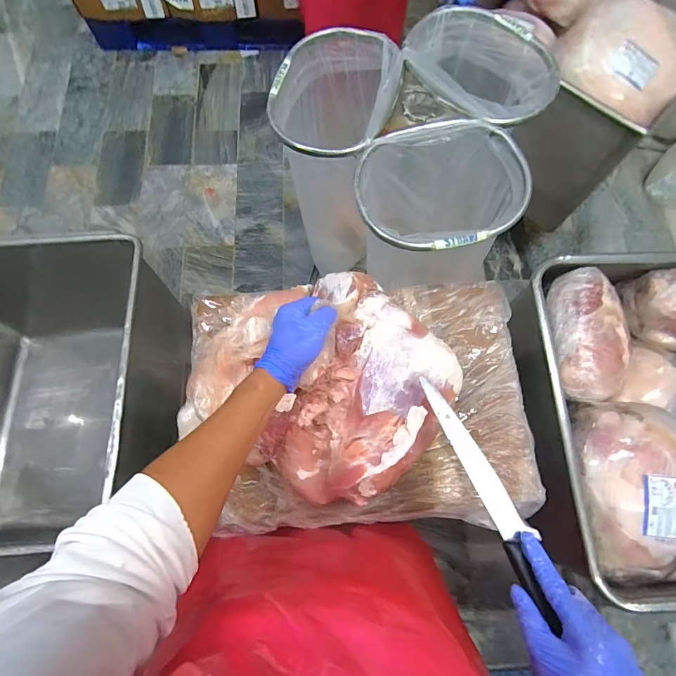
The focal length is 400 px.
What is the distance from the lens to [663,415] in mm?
776

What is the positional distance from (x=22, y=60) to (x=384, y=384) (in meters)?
2.14

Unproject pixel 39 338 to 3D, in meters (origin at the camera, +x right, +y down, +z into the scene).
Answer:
(-0.957, 0.001, 1.275)

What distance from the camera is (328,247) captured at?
136.7 centimetres

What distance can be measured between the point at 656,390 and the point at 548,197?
2.177 feet

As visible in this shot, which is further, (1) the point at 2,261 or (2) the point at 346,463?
(1) the point at 2,261

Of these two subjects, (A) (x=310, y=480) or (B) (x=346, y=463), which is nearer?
(B) (x=346, y=463)

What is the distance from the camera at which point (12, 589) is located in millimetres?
261

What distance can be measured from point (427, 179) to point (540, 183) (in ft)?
1.65

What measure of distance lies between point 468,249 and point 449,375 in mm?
481

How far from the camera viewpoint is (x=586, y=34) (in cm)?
97.2

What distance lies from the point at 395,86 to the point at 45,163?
146.8cm

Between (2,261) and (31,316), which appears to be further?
(31,316)

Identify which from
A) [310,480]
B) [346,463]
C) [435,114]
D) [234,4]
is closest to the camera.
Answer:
[346,463]

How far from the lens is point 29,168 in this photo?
156.8 centimetres

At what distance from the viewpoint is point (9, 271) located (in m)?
1.16

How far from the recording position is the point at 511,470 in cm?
66.5

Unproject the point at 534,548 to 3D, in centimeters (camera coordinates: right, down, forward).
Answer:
(20.4, 21.8, 41.3)

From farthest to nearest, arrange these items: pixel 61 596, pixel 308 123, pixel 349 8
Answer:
pixel 349 8 > pixel 308 123 > pixel 61 596

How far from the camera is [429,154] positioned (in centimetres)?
85.2

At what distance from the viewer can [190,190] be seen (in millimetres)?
1611

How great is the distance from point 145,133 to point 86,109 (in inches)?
10.37

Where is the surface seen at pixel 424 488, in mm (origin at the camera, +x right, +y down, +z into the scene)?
(143, 247, 655)
